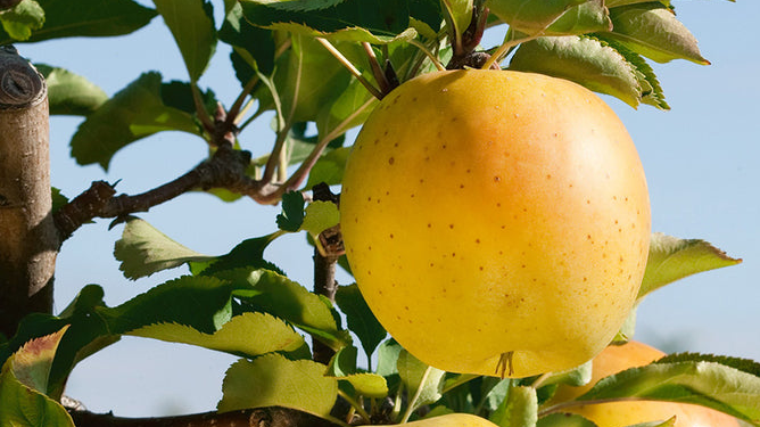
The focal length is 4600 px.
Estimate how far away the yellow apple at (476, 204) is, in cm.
115.5
